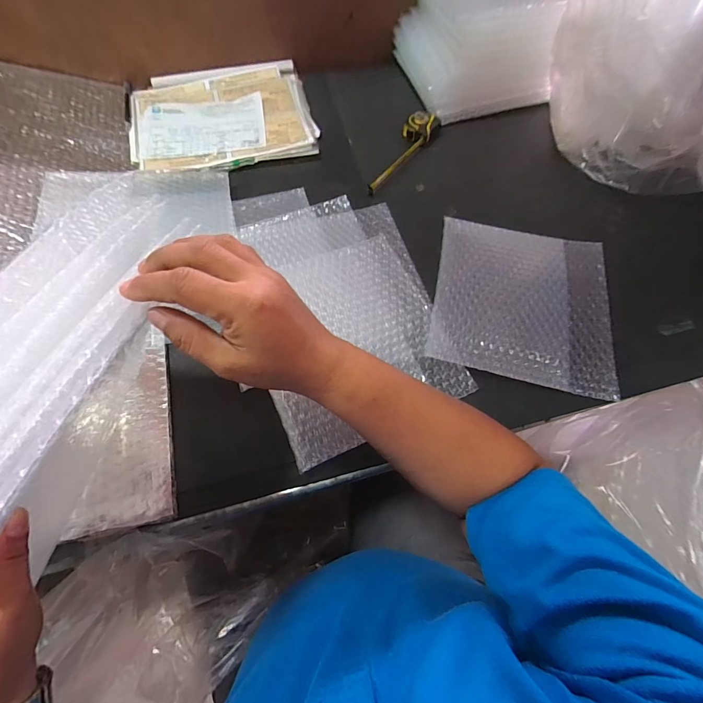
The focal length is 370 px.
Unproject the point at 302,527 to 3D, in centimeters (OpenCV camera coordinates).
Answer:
(-7.2, 26.0, 54.2)

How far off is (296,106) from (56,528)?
736 millimetres

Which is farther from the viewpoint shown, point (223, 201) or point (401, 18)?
point (401, 18)

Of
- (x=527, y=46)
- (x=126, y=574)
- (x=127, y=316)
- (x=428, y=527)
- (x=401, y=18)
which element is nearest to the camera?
(x=127, y=316)

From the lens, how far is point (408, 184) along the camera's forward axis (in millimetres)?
609

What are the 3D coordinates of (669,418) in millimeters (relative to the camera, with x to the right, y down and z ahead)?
(411, 86, 474)

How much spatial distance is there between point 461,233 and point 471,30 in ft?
1.098

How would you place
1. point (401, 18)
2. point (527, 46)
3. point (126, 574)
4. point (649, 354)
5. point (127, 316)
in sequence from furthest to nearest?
point (401, 18), point (527, 46), point (649, 354), point (126, 574), point (127, 316)

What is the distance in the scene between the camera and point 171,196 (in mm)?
549

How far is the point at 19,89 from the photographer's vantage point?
62.2 cm

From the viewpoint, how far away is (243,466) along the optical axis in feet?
1.342

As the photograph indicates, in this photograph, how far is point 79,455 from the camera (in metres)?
0.343

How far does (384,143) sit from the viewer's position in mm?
705

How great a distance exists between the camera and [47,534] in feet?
1.015

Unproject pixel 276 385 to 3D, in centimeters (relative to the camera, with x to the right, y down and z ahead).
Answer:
(-4.8, 2.2, 23.3)

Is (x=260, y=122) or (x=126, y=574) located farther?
(x=260, y=122)

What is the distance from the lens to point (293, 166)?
62.8 cm

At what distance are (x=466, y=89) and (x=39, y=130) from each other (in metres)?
0.712

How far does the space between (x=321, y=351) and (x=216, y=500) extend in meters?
0.255

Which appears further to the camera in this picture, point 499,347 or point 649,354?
point 649,354

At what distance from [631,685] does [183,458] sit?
1.305 ft

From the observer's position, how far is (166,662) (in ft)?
1.403

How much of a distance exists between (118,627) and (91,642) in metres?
0.027
